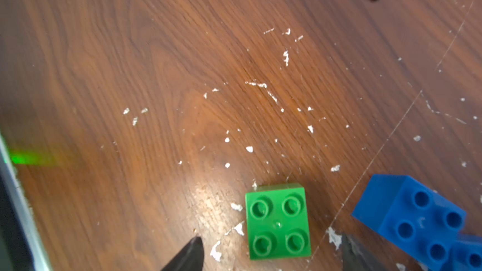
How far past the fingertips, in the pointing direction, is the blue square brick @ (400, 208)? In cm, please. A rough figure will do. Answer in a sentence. Ignoring sideways offset, the blue square brick @ (400, 208) is ahead of the fingertips along the approach axis by 1 cm.
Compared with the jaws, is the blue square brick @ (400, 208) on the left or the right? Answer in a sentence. Aligning the TCP with the blue square brick @ (400, 208) requires a shift to the right.
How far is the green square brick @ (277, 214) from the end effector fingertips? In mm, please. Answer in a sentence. The Euclidean distance from the gripper fingertips to the green square brick @ (277, 214) is 16 mm.
